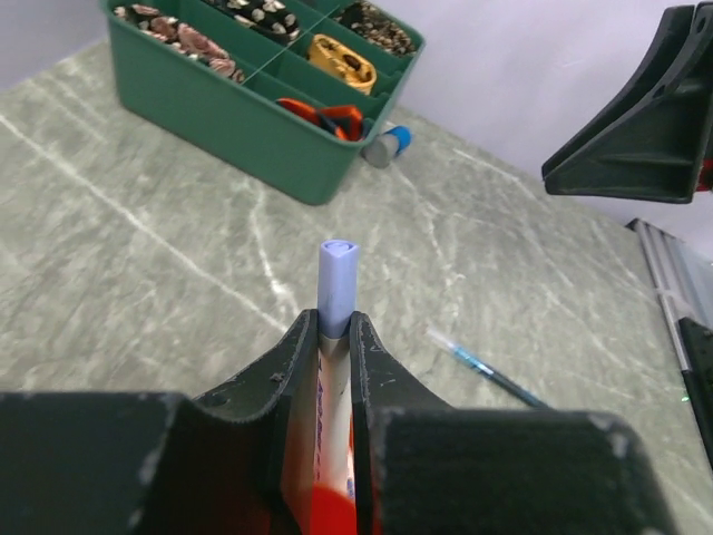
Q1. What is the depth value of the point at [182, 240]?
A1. ~33.0 centimeters

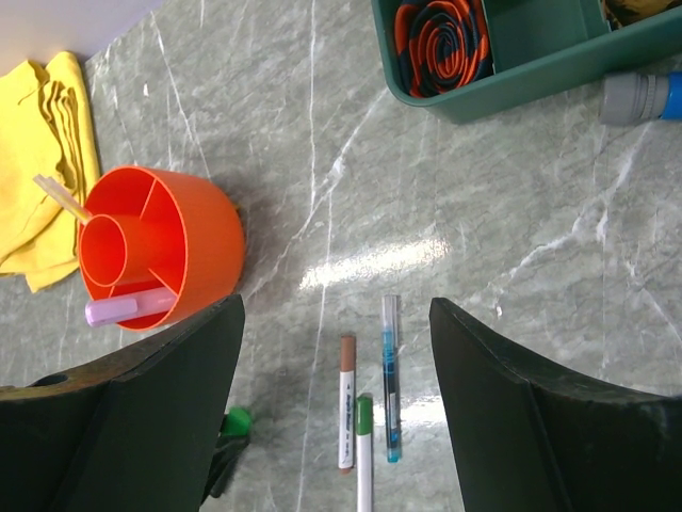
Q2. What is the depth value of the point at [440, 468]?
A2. ~34.0 centimeters

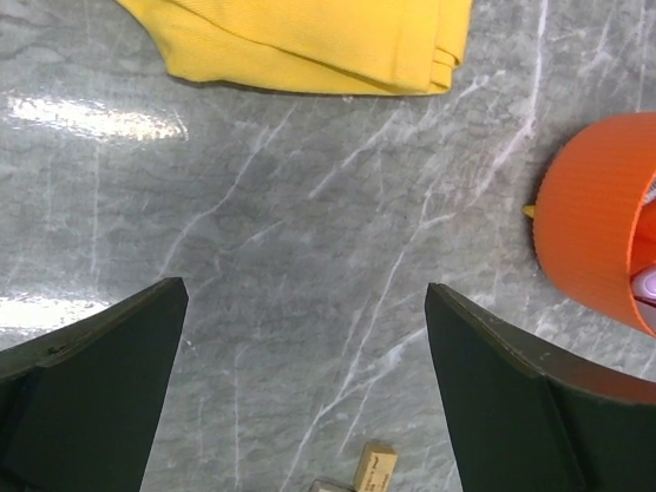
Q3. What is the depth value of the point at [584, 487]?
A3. ~6.5 centimeters

